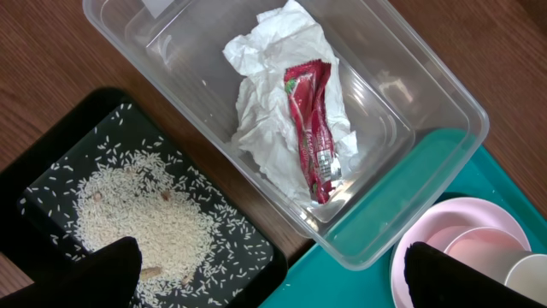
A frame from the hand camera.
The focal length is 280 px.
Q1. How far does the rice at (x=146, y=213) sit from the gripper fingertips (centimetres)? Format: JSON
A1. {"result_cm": 25.7}

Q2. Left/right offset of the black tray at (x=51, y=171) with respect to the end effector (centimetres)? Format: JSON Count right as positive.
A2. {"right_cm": -24.1}

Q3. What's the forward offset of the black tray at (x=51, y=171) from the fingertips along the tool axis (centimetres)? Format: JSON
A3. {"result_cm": 18.7}

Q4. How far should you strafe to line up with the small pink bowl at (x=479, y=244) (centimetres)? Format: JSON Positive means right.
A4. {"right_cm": 22.6}

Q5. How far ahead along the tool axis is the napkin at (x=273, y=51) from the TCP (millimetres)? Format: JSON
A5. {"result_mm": 237}

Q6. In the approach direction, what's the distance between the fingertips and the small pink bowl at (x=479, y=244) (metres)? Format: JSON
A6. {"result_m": 0.159}

